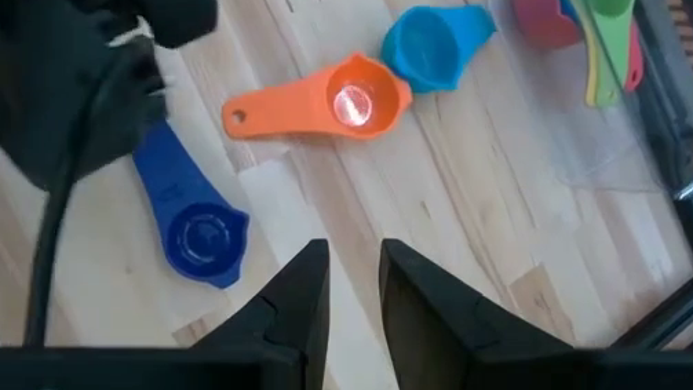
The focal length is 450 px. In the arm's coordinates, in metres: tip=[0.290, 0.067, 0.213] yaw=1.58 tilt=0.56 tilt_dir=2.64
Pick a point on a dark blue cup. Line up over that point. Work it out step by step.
Dark blue cup: pixel (203, 236)
Spot straight below the gripper: (240, 241)
Offset right in the picture ≈ -0.025 m
Offset up in the picture ≈ 0.003 m
Picture right, in the arm's axes = (cos(yaw), sin(yaw)) = (cos(1.58), sin(1.58)) = (-0.009, 1.000)
Picture up, in the arm's axes = (-sin(yaw), cos(yaw)) = (-1.000, -0.009)
Move = offset right · picture right + offset up · picture up = -0.025 · (-0.009, 1.000) + 0.003 · (-1.000, -0.009) = (-0.003, -0.025) m
Target = tip + move = (0.290, 0.067) + (-0.003, -0.025) = (0.287, 0.042) m
Length of the move = √((-0.003)² + (-0.025)²) = 0.025 m
Lined up to begin with (within 0.02 m)? 0.025 ≥ 0.02, so no
